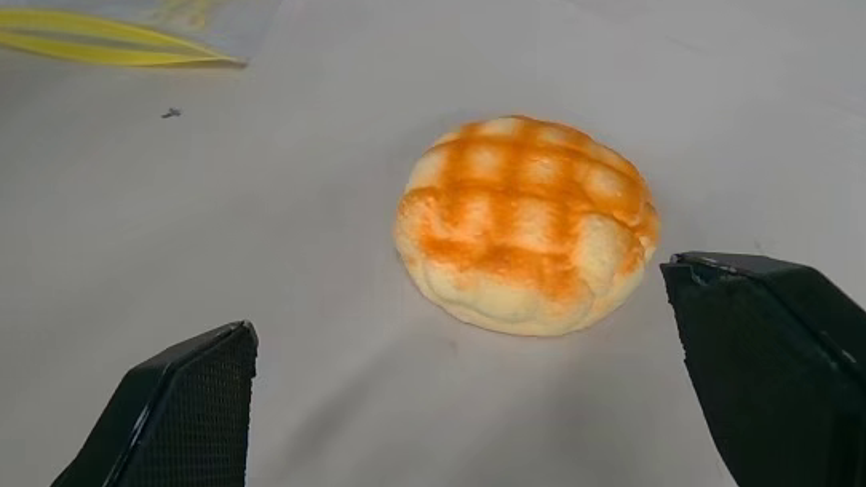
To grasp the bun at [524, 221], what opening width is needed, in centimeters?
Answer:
8.6 centimetres
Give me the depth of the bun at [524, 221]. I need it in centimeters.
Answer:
20.4 centimetres
